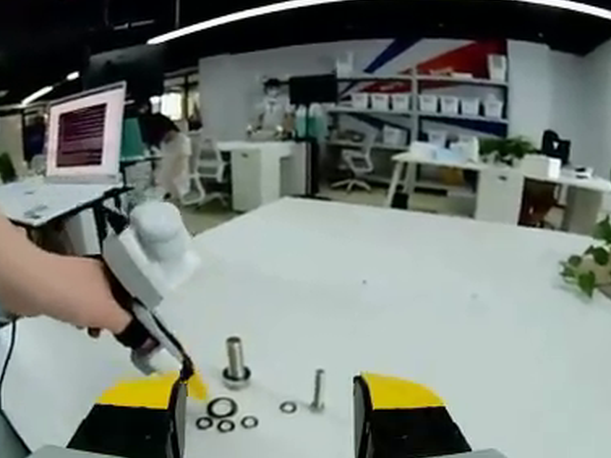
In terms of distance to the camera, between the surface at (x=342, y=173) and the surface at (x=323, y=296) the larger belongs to the surface at (x=342, y=173).
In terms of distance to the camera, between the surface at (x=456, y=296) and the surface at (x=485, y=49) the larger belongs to the surface at (x=485, y=49).
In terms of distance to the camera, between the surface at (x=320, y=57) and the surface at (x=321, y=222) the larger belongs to the surface at (x=320, y=57).
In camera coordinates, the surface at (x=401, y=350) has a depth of 45.9 cm.
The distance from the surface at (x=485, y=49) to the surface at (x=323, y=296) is 574.0 cm.
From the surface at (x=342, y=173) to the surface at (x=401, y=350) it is 501.6 cm.
